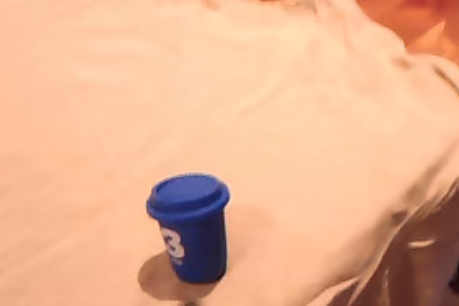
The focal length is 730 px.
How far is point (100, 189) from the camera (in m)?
0.385
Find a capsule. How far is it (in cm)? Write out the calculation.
Position in the image: (189, 227)
Endpoints: (188, 173), (188, 282)
Span in pixels = 282 − 173 = 109 px
Physical span ≈ 4.8 cm
Distance = focal length × physical span / span in pixels = 730 × 4.8 / 109 = 32.1 cm
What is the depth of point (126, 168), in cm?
40.2
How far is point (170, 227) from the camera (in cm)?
30.8
